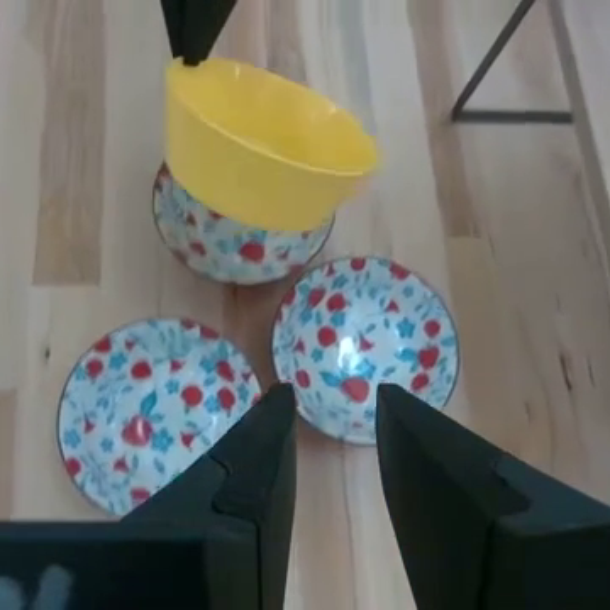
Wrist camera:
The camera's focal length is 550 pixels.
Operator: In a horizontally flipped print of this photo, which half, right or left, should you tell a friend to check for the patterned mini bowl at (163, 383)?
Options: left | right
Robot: right
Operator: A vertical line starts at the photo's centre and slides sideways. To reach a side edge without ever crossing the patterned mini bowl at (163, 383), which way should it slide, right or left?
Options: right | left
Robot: right
